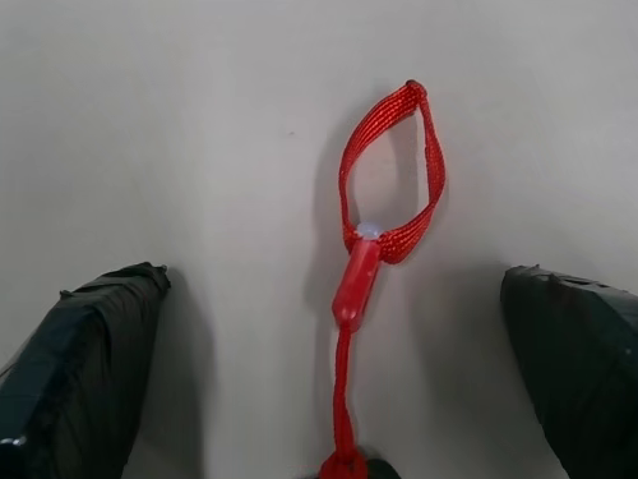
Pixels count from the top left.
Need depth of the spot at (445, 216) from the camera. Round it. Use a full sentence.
Judging by eye, the spot at (445, 216) is 11 cm from the camera.
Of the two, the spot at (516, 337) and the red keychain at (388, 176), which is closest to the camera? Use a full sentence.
Checking the spot at (516, 337) against the red keychain at (388, 176), the one with less depth is the spot at (516, 337).
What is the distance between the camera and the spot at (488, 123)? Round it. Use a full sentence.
In camera coordinates, the spot at (488, 123) has a depth of 12 cm.
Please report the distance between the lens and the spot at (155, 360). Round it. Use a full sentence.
In this image, the depth of the spot at (155, 360) is roughly 9 cm.
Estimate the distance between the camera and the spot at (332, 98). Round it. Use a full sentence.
The z-distance from the camera to the spot at (332, 98) is 13 cm.
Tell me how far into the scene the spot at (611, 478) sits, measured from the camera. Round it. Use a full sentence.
Judging by eye, the spot at (611, 478) is 7 cm from the camera.
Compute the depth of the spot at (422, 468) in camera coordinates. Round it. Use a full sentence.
The spot at (422, 468) appears at a camera distance of 9 cm.
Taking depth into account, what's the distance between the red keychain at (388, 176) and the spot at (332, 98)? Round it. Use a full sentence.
From the red keychain at (388, 176) to the spot at (332, 98) it is 3 cm.
